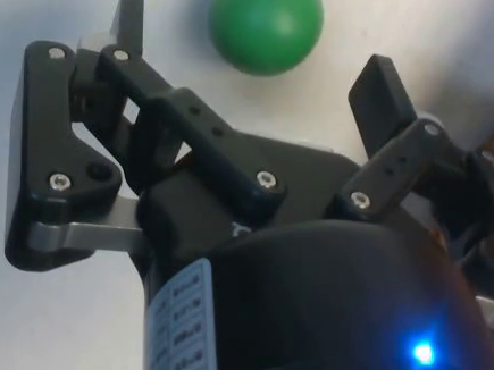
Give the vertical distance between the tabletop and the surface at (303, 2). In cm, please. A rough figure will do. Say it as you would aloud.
Four centimetres
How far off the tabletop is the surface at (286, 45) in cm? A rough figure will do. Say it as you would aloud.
Four centimetres
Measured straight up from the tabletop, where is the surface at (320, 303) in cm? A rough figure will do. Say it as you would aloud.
Twenty centimetres
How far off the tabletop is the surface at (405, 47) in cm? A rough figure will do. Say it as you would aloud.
Zero centimetres
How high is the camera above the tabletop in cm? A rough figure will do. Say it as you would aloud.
Twenty-seven centimetres
